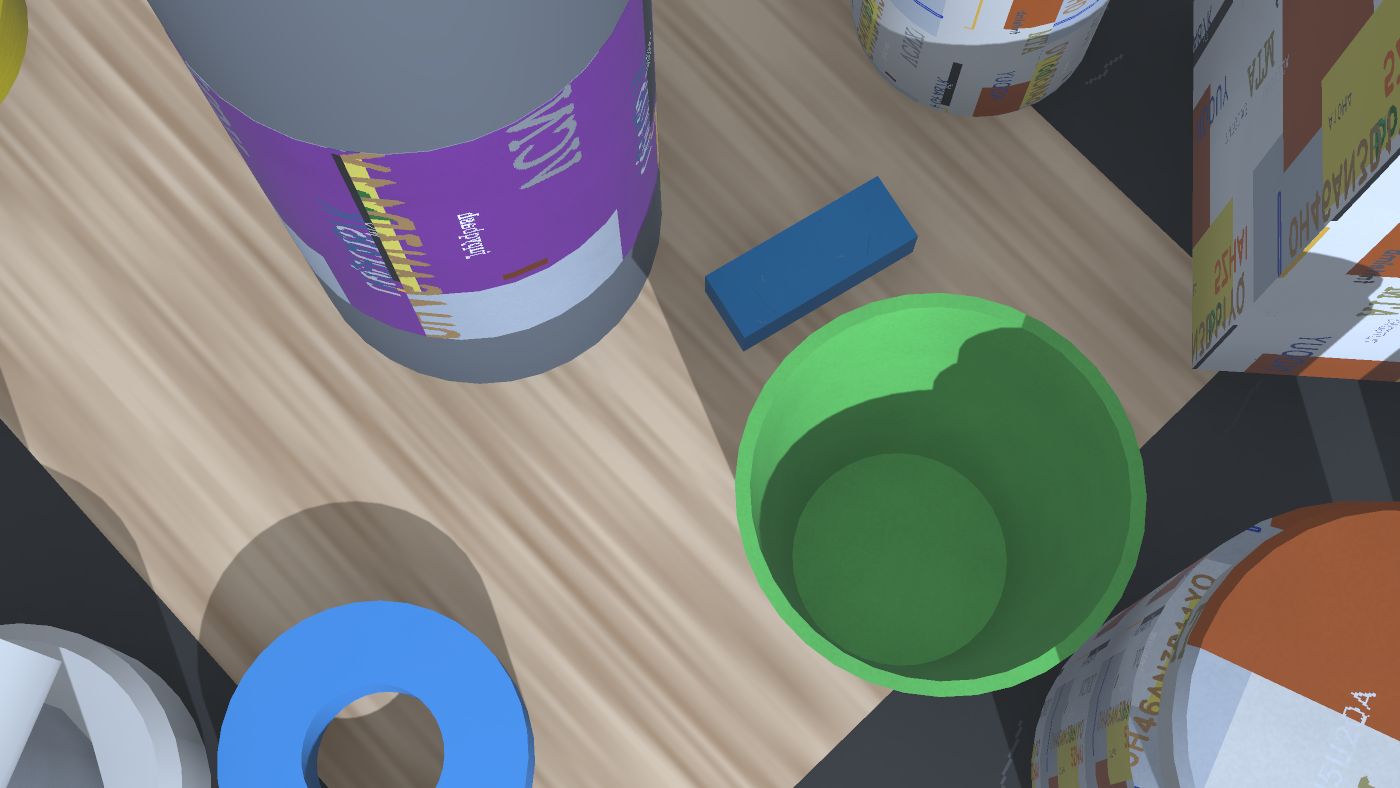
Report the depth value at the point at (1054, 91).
roughly 51cm
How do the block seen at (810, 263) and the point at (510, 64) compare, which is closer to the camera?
the point at (510, 64)
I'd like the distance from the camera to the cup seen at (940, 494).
roughly 48cm
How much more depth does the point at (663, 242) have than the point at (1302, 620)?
roughly 16cm
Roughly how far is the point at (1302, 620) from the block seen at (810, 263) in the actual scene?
roughly 17cm
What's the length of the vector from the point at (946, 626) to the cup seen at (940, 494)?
roughly 3cm
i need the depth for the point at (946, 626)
roughly 47cm
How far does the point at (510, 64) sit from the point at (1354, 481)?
roughly 26cm
